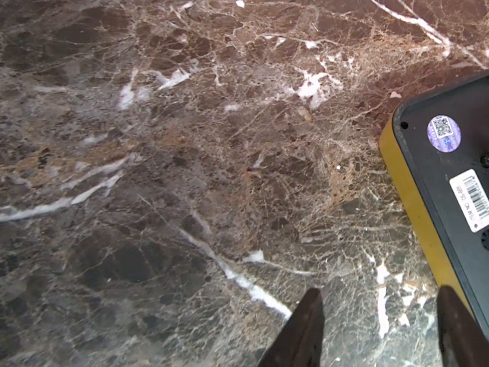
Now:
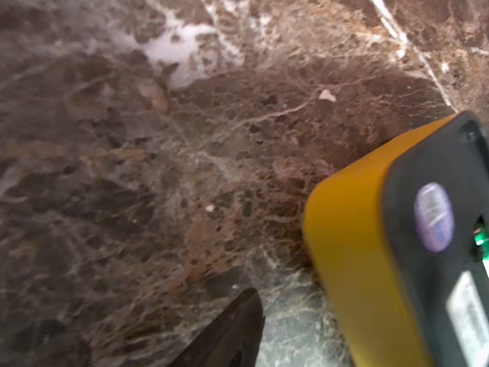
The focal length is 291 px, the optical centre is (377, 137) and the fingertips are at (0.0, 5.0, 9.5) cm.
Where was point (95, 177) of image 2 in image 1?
[288, 155]
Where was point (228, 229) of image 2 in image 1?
[349, 178]
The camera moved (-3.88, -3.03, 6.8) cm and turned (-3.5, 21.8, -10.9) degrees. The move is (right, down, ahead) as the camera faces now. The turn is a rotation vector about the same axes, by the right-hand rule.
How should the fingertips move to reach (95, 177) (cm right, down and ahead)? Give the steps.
In image 1: (288, 155)
Lens distortion: small
Corrected for the turn = (288, 155) rotated by (3.5, -21.8, 10.9) degrees = (143, 106)
Disparity in y = 106 - 177 = -71 px
Pixels from centre = 106 - 137 = -31 px
Depth = (focal length * move down - pixels from centre * move ahead) / disparity = (291 * (-3.03) - (-31) * 6.8) / (-71) = (-881.73 - (-210.8)) / (-71) = -670.93 / (-71) = 9.4 cm
Right of the camera = (x - centre x) * depth / focal length = (95 - 377) * 9.4 / 291 = -9.1 cm
Down from the camera = (y - centre y) * depth / focal length = (177 - 137) * 9.4 / 291 = 1.3 cm
From the fingertips = (right, down, depth) - fingertips = (-9.1, 1.3, 9.4) - (0.0, 5.0, 9.5) = (-9.1, -3.7, -0.1) cm
Would the fingertips close on that exact spot? no
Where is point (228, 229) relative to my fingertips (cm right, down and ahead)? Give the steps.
In image 1: (349, 178)
Lens distortion: small
Corrected for the turn = (349, 178) rotated by (3.5, -21.8, 10.9) degrees = (221, 146)
Disparity in y = 146 - 229 = -83 px
Pixels from centre = 146 - 137 = 9 px
Depth = (focal length * move down - pixels from centre * move ahead) / disparity = (291 * (-3.03) - 9 * 6.8) / (-83) = (-881.73 - 61.2) / (-83) = -942.93 / (-83) = 11.4 cm
Right of the camera: about -5.8 cm
Down from the camera: about 3.4 cm
From the fingertips = (right, down, depth) - fingertips = (-5.8, 3.4, 11.4) - (0.0, 5.0, 9.5) = (-5.8, -1.6, 1.9) cm
Would the fingertips close on that exact spot? no
